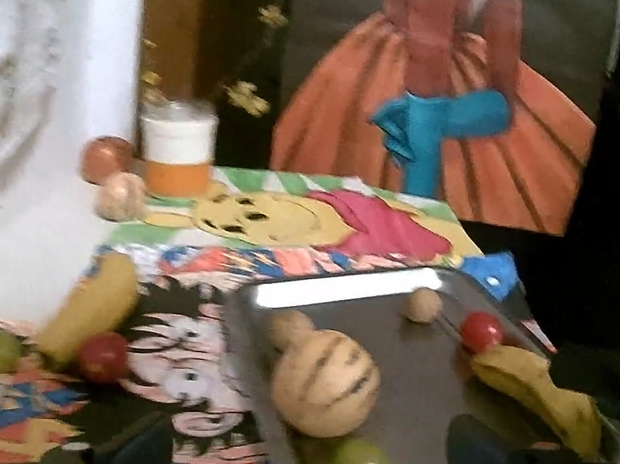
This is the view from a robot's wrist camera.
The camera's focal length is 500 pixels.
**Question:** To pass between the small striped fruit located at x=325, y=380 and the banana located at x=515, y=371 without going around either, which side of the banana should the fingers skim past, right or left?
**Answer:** left

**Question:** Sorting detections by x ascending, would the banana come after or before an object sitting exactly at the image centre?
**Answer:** after

